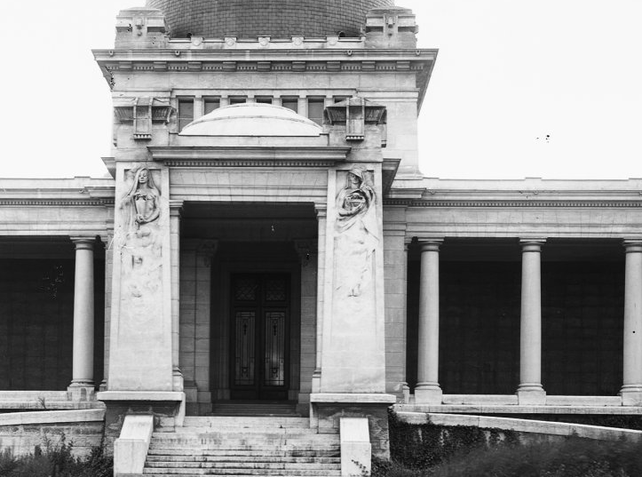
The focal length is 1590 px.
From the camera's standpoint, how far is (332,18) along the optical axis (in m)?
52.7

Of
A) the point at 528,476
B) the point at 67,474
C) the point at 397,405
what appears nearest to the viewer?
the point at 528,476

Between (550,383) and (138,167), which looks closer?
(138,167)

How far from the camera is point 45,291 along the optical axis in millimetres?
52399

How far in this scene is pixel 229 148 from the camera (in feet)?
132

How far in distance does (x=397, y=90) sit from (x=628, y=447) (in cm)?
2480

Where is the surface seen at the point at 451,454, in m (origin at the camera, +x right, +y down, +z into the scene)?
(3.03, 5.01, 37.53)

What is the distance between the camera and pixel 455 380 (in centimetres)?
5280

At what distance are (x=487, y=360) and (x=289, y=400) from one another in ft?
26.8

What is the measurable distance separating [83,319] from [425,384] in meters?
10.4

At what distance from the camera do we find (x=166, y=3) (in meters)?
53.6

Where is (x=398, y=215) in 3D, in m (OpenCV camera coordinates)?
(2.34, -0.71, 48.38)

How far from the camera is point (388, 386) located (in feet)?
158

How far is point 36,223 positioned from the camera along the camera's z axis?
4787 centimetres

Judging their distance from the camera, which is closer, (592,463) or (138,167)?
(592,463)

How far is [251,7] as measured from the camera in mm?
52270

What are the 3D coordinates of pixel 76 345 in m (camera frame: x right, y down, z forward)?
(-7.32, 3.22, 47.67)

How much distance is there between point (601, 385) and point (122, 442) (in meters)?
21.6

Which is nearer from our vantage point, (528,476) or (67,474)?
(528,476)

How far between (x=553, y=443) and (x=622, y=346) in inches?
832

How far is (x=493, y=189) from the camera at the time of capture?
48.4 meters

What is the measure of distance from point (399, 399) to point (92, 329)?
9433mm

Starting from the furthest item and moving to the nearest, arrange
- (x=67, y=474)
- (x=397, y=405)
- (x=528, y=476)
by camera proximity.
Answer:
(x=397, y=405)
(x=67, y=474)
(x=528, y=476)
